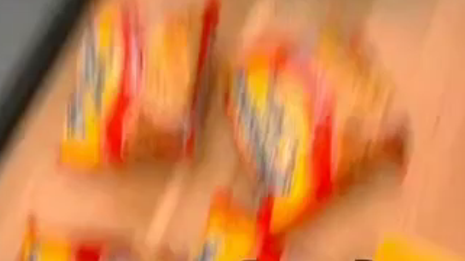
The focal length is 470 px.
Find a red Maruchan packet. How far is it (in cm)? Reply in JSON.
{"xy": [145, 48], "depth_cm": 32.8}
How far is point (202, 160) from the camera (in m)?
0.346
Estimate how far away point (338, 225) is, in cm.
31.4
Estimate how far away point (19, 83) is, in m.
0.377
